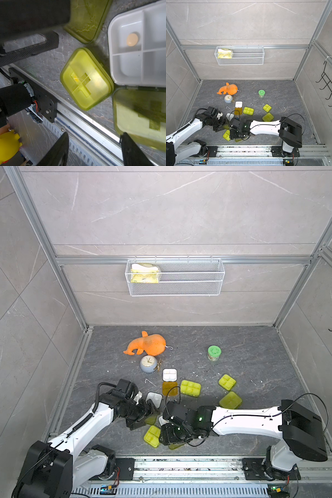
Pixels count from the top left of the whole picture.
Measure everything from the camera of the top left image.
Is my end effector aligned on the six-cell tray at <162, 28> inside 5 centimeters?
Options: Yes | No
No
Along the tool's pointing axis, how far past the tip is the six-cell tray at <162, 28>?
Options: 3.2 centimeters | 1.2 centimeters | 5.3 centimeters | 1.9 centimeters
3.2 centimeters
